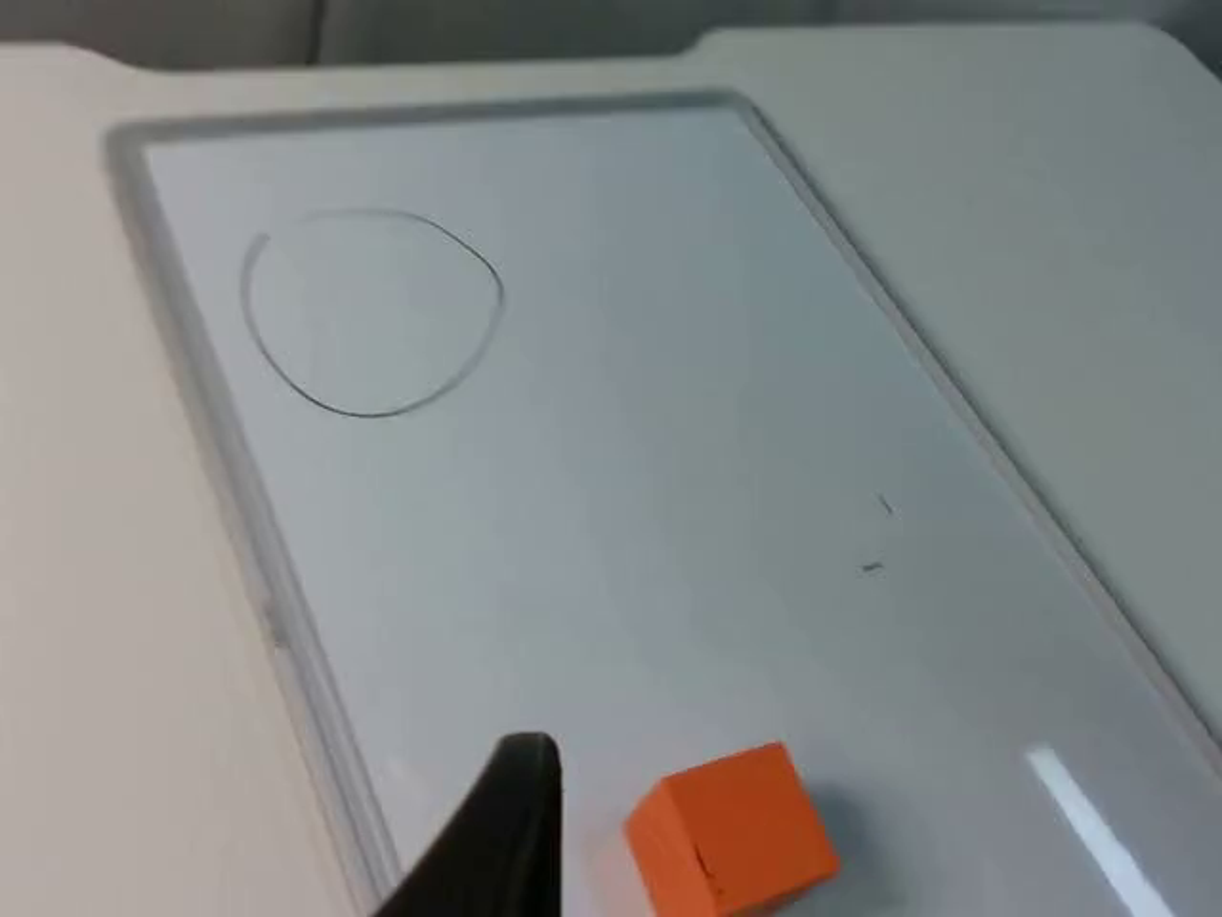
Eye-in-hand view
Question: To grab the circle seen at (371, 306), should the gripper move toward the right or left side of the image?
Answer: left

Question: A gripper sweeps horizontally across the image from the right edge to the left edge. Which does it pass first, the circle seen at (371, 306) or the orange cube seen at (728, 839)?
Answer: the orange cube

